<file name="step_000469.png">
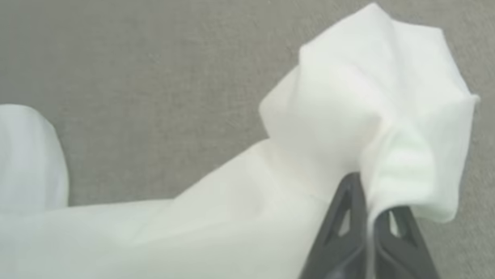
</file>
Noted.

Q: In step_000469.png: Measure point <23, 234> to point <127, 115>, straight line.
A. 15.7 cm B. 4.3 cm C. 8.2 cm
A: C. 8.2 cm
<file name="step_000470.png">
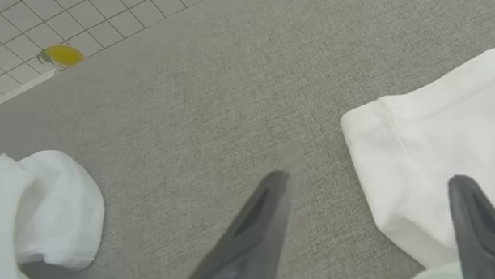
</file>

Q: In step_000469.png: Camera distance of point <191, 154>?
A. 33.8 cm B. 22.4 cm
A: B. 22.4 cm
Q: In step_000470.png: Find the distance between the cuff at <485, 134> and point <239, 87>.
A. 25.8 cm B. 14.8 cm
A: B. 14.8 cm
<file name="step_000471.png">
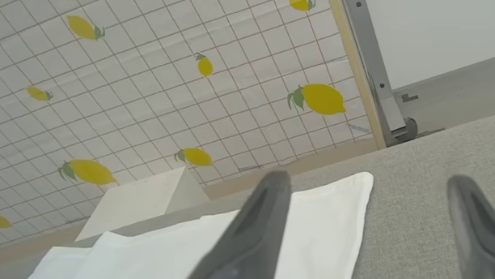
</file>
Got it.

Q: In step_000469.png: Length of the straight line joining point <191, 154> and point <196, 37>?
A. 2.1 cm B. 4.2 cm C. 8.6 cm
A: C. 8.6 cm
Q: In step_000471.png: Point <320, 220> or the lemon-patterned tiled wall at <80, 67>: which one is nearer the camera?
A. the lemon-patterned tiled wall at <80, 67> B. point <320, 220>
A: B. point <320, 220>
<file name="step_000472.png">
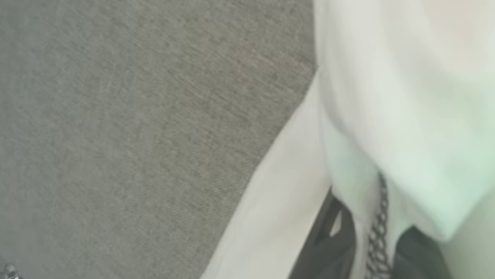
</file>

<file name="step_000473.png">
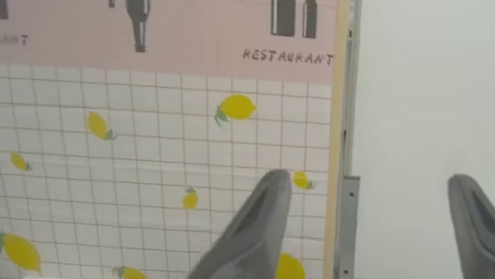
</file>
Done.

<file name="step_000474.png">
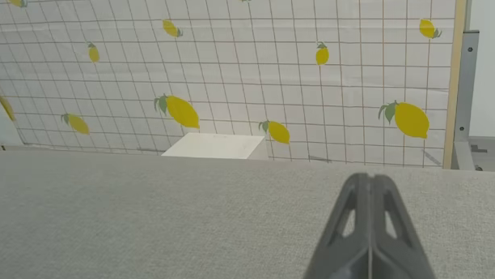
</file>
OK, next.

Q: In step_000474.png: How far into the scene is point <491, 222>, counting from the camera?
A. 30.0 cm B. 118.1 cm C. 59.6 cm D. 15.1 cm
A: A. 30.0 cm
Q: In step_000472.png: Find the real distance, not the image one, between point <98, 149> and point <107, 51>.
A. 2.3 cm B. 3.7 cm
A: B. 3.7 cm
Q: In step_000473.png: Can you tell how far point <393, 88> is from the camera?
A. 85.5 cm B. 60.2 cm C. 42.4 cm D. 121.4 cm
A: A. 85.5 cm
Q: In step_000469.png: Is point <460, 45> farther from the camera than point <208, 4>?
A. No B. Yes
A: A. No
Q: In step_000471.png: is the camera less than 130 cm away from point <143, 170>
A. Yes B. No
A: A. Yes
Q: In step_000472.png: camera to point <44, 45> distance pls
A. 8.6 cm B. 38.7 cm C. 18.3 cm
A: C. 18.3 cm
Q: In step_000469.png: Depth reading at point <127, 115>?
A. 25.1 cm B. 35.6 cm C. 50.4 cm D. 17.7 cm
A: A. 25.1 cm
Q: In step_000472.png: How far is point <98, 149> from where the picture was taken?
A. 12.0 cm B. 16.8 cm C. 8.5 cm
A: B. 16.8 cm
